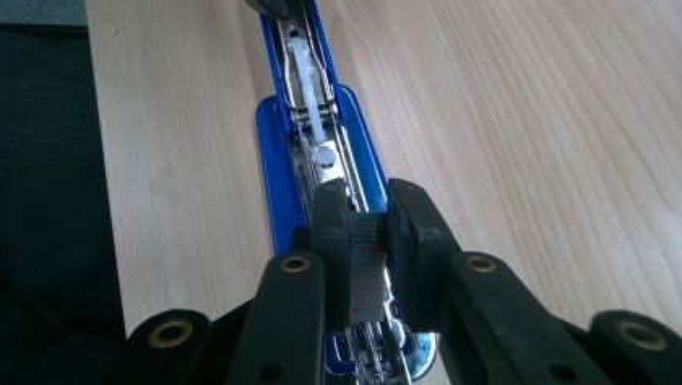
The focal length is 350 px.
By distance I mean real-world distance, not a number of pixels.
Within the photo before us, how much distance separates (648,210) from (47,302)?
13.34 inches

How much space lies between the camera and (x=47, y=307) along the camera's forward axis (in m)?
0.22

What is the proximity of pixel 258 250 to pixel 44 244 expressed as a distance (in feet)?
0.48

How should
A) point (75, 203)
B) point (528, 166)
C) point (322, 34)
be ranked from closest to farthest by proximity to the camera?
point (322, 34) → point (528, 166) → point (75, 203)

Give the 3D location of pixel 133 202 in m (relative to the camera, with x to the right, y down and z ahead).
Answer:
(-0.093, 0.004, 0.157)

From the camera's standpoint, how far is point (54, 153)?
204 millimetres

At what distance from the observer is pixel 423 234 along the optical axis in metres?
0.08

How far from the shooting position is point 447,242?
0.248 ft

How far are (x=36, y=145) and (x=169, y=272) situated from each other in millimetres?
133

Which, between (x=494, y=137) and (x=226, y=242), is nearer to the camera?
(x=226, y=242)

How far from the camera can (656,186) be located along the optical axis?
0.576 ft

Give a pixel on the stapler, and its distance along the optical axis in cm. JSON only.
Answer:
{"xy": [275, 160], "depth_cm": 15.4}

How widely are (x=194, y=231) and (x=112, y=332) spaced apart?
14.0 centimetres

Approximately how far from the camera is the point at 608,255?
0.16 meters

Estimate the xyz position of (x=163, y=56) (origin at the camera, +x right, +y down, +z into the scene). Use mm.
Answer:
(-90, -69, 178)

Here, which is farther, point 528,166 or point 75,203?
point 75,203

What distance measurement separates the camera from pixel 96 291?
0.727ft

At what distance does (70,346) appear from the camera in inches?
8.69
